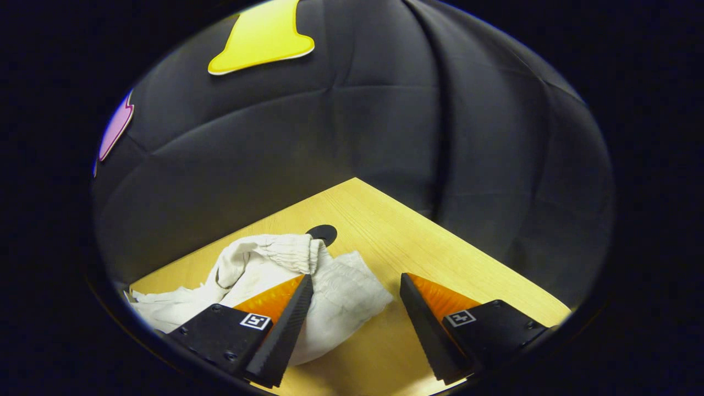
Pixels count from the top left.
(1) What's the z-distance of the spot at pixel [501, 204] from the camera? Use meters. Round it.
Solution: The spot at pixel [501, 204] has a depth from the camera of 0.32m.
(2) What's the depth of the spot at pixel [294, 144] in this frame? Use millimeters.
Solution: Relative to the camera, the spot at pixel [294, 144] sits at a depth of 299mm.
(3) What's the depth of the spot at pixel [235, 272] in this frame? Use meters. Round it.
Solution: The distance between the lens and the spot at pixel [235, 272] is 0.14m.
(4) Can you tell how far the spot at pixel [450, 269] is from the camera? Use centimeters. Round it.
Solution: The spot at pixel [450, 269] lies at roughly 14cm from the camera.
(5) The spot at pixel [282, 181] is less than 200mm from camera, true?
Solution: No
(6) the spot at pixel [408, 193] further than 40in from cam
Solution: No
